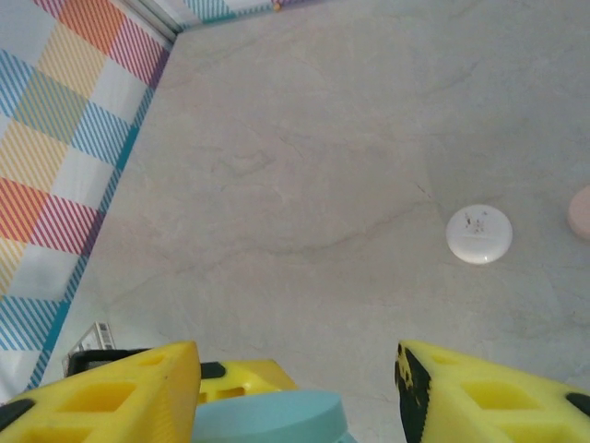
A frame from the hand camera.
<question>Measure how far the point at (448, 221) and the point at (241, 323) are from each other. I need it in m.</question>
<answer>About 0.24m.</answer>
<question>Give an estimate of the distance between the point at (239, 16) and the point at (89, 205). I need it in m.</question>
<answer>About 0.43m.</answer>
<question>Tell me the distance from the viewpoint to the point at (407, 252). I need it in m.</question>
<answer>About 0.34m.</answer>
<question>Between the point at (89, 205) and the point at (212, 283), which is further from where the shot was taken?</question>
<answer>The point at (89, 205).</answer>
<question>Give the depth of the point at (357, 413) relative to the camera. I need it in m.</question>
<answer>About 0.32m.</answer>
<question>The point at (241, 323) nearer to the lens than the point at (448, 221)?</question>
<answer>Nope.</answer>
